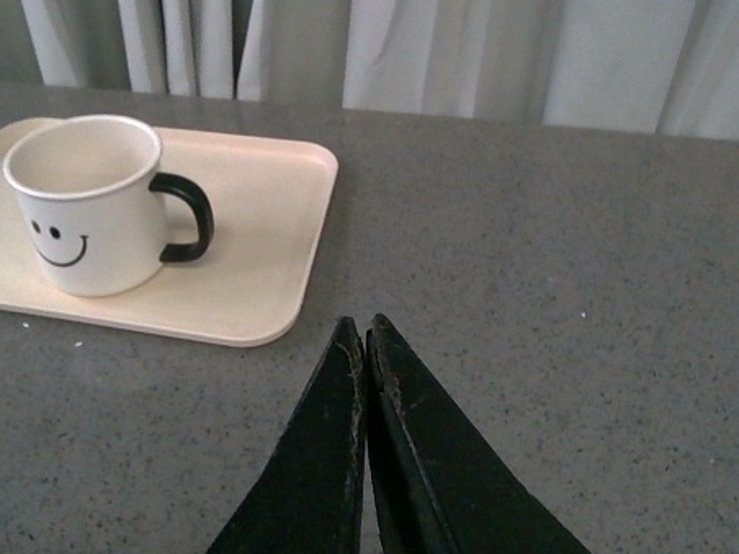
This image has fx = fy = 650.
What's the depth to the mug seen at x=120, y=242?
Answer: about 39.1 cm
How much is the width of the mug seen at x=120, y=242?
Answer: about 9.1 cm
